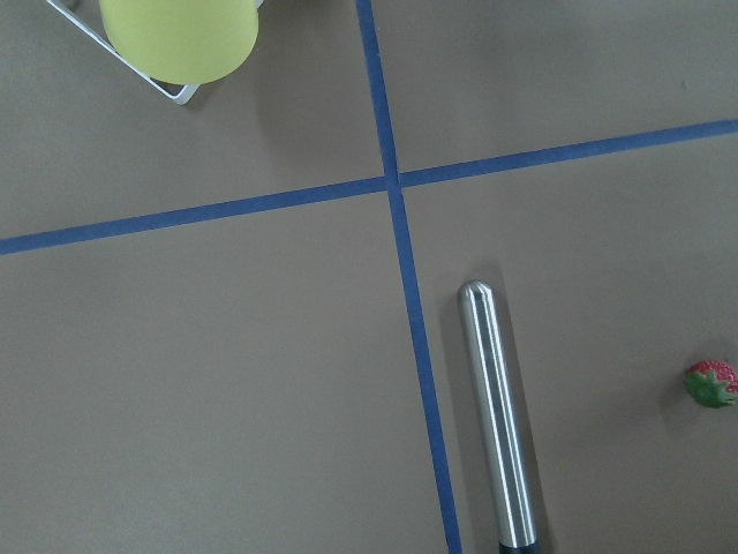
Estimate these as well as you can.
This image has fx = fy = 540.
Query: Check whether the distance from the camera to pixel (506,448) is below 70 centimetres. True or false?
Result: true
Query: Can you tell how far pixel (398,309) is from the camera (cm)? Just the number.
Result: 35.8
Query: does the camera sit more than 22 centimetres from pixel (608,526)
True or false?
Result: true
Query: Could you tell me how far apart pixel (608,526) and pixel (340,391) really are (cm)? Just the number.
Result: 20.6
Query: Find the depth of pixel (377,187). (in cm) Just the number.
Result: 35.5
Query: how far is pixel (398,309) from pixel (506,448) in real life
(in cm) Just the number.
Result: 11.4
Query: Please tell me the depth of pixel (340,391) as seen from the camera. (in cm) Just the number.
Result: 35.8
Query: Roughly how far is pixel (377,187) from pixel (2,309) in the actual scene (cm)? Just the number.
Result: 25.9
